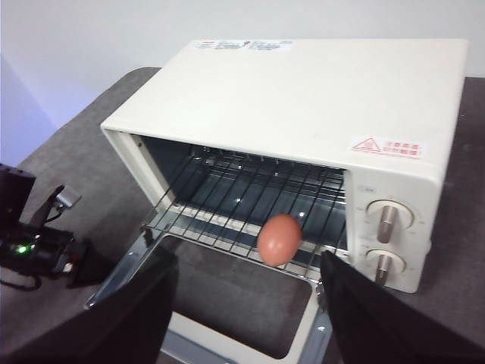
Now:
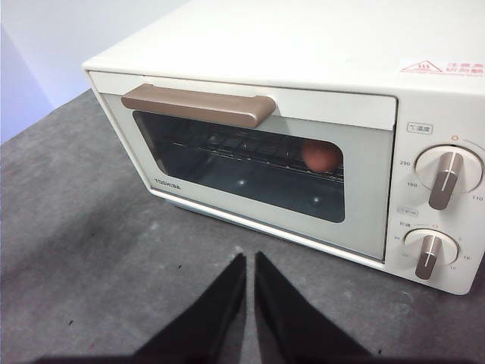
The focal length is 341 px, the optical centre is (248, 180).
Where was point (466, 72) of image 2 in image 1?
[397, 152]
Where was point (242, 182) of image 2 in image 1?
[237, 200]
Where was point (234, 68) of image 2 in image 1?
[230, 137]
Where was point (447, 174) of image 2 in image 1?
[385, 223]
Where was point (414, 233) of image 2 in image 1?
[372, 252]
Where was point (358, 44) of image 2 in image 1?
[322, 116]
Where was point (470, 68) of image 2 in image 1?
[400, 148]
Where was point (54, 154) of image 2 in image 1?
[65, 177]
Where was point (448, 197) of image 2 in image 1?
[389, 236]
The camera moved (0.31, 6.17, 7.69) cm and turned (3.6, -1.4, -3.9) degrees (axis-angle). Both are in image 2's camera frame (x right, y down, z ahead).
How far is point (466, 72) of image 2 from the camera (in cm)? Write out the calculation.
In image 1: (397, 152)
Lens distortion: small
Corrected for the turn = (397, 152) rotated by (-3.6, 1.4, 3.9) degrees = (408, 184)
Disparity in y = 184 - 72 = 112 px
Pixels from centre = 184 - 180 = 4 px
Depth = (focal length * move down - pixels from centre * move ahead) / disparity = (341 * 6.17 - 4 * 7.69) / 112 = (2103.97 - 30.76) / 112 = 2073.21 / 112 = 18.5 cm
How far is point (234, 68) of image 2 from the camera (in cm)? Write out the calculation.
In image 1: (230, 137)
Lens distortion: small
Corrected for the turn = (230, 137) rotated by (-3.6, 1.4, 3.9) degrees = (241, 158)
Disparity in y = 158 - 68 = 90 px
Pixels from centre = 158 - 180 = -22 px
Depth = (focal length * move down - pixels from centre * move ahead) / disparity = (341 * 6.17 - (-22) * 7.69) / 90 = (2103.97 - (-169.18)) / 90 = 2273.15 / 90 = 25.3 cm
